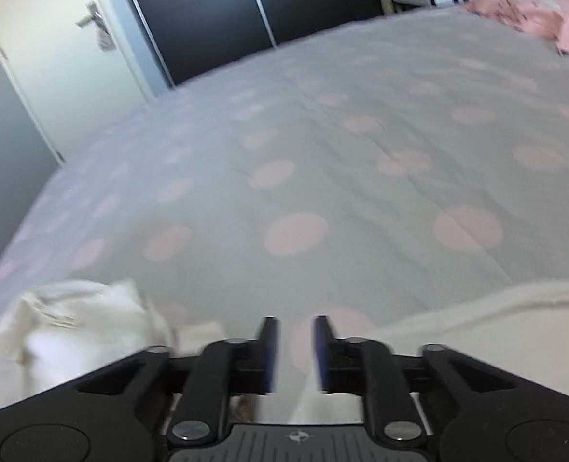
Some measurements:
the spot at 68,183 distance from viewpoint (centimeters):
89
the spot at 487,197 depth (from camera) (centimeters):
36
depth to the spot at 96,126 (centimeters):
212
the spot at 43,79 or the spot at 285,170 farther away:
spot at 43,79
